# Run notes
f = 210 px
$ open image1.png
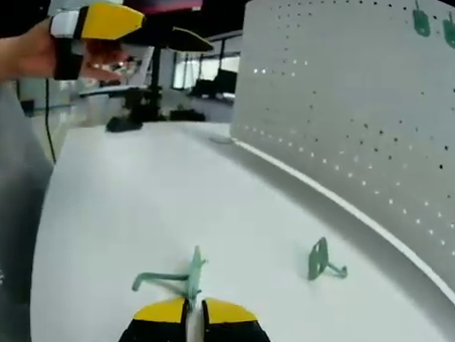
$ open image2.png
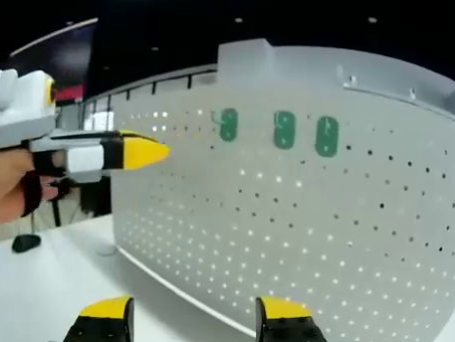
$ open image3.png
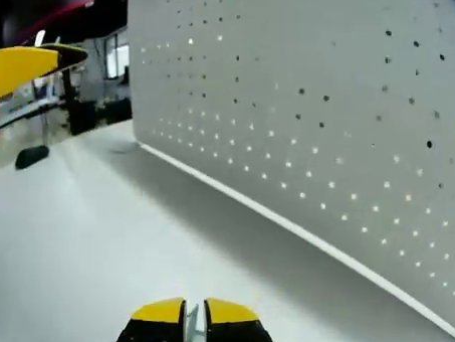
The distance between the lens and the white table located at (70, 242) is 179 millimeters.
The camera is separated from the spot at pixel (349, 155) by 173 millimeters.
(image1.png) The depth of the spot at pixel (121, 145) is 383 millimeters.
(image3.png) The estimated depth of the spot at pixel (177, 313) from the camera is 79 millimeters.
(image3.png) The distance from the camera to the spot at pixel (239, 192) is 280 millimeters.
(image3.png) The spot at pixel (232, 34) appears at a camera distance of 207 millimeters.
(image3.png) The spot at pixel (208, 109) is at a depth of 271 millimeters.
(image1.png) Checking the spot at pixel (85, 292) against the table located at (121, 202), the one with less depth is the spot at pixel (85, 292).
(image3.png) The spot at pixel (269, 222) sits 248 millimeters from the camera.
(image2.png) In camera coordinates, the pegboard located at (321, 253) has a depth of 225 millimeters.
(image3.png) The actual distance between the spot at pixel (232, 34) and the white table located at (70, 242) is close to 297 millimeters.
